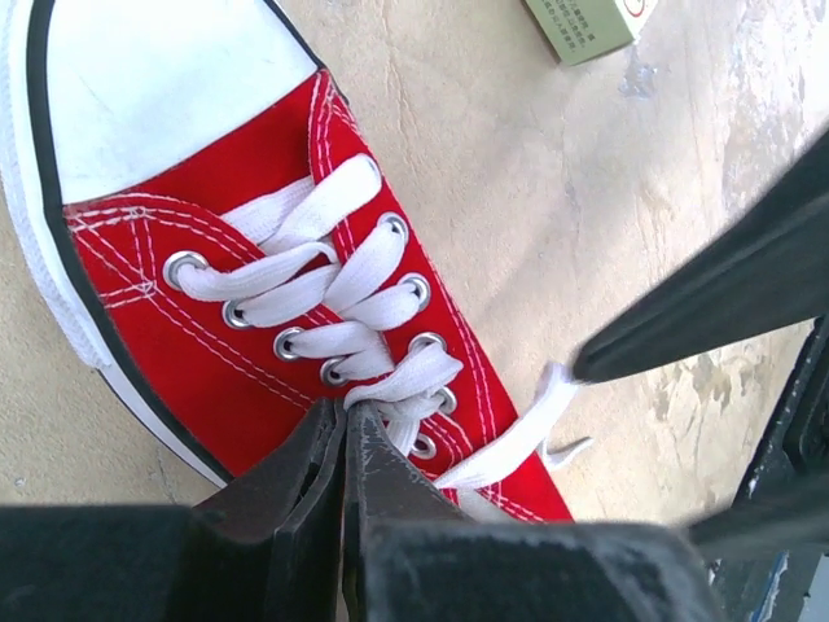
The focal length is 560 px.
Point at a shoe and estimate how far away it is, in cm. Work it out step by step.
Location: (248, 297)
Edges: (117, 393), (385, 180)
Apparent size = √((385 - 117)² + (393 - 180)²) = 342 px
True size ≈ 8.1 cm
Distance = focal length × true size / apparent size = 560 × 8.1 / 342 = 13.3 cm
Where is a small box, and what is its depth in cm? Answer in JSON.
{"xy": [599, 29], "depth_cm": 22.1}
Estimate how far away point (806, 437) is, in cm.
37.1
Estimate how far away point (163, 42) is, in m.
0.11
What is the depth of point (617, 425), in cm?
27.3
